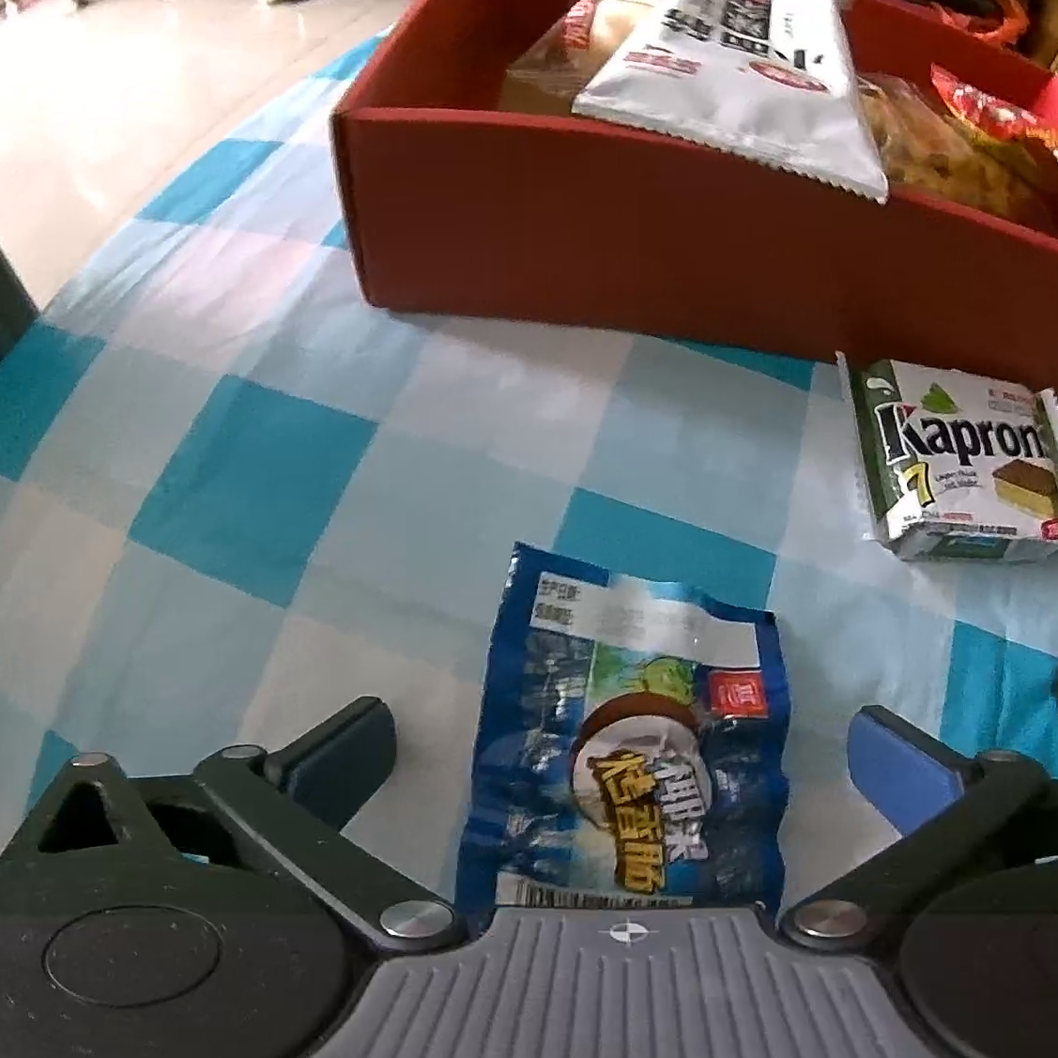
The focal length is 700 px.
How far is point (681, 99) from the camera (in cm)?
13.7
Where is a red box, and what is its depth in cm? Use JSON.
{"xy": [475, 209], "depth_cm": 15.6}
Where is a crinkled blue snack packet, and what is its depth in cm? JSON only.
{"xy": [636, 705], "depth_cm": 14.5}
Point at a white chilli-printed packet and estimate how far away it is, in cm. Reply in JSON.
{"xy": [741, 61], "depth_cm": 14.0}
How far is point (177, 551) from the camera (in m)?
0.15
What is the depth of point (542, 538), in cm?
17.0
